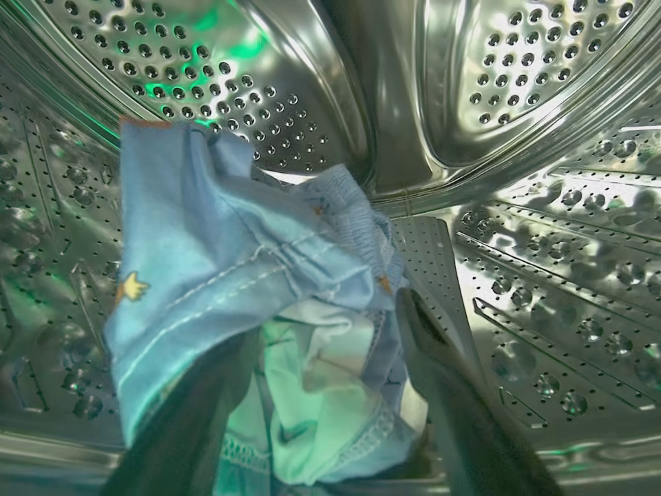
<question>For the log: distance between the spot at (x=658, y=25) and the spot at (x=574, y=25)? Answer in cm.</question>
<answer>Approx. 4.9cm</answer>
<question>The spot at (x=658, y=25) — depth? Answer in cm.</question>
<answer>Approx. 19.0cm</answer>
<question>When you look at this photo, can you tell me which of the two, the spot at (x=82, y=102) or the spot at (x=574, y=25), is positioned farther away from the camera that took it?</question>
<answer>The spot at (x=82, y=102)</answer>
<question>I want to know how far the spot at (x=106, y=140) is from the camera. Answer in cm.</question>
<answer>Approx. 25.9cm</answer>
